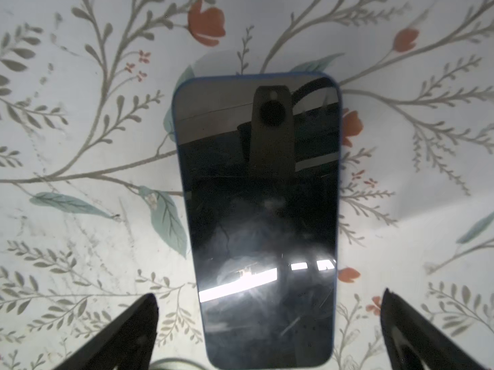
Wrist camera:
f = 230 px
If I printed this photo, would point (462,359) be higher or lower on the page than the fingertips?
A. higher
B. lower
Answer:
B
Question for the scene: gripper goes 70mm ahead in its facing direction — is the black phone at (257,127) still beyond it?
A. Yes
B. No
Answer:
B
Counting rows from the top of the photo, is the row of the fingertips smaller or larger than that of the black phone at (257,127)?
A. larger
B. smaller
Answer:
A
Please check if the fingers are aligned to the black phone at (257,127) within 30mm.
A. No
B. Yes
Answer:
A
